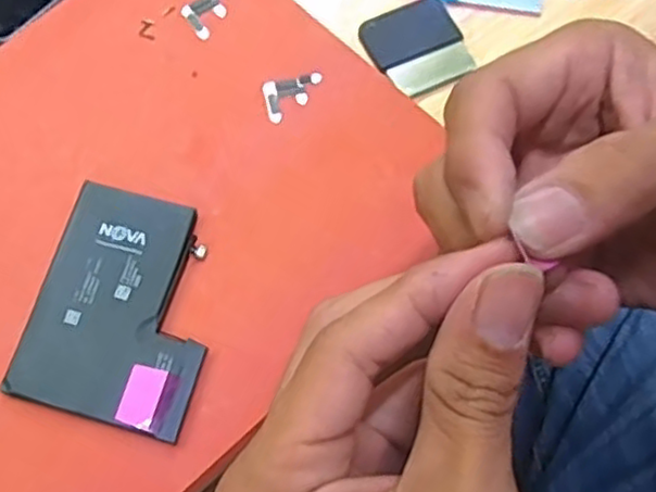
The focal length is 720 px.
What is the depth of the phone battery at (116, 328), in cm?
27.0
